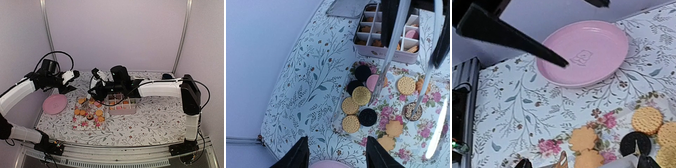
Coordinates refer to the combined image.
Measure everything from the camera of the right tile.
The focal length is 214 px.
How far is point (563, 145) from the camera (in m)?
0.320
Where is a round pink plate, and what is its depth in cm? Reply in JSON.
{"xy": [595, 42], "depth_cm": 47.8}
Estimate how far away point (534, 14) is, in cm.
54.3
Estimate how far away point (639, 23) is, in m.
0.505
